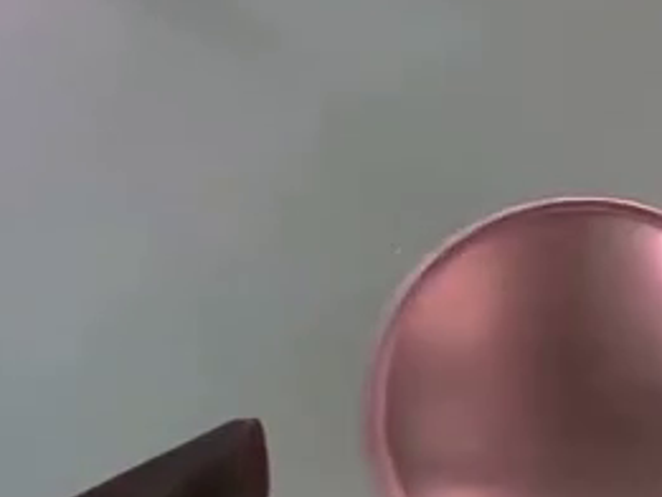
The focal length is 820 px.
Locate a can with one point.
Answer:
(587, 406)

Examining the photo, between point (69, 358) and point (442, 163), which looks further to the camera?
point (69, 358)

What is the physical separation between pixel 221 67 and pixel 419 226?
0.069 meters

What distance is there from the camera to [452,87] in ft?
0.718

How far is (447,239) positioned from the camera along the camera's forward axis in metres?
0.218

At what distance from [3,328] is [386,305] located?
0.110 m

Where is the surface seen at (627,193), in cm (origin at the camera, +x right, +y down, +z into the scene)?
(7.8, -1.5, 20.7)

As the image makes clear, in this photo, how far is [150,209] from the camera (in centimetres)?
24.0

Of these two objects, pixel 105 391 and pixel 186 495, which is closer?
pixel 186 495

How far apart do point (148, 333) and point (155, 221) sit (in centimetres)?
3.1

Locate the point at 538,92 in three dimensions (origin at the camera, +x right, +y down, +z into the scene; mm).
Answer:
(55, -41, 213)

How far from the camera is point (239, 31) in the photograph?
23.3 cm

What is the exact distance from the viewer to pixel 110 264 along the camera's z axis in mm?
243

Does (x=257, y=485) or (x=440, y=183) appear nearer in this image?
(x=257, y=485)

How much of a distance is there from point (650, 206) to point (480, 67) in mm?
58

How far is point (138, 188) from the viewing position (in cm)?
24.1

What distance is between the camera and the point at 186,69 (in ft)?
0.778

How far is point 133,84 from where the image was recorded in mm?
241
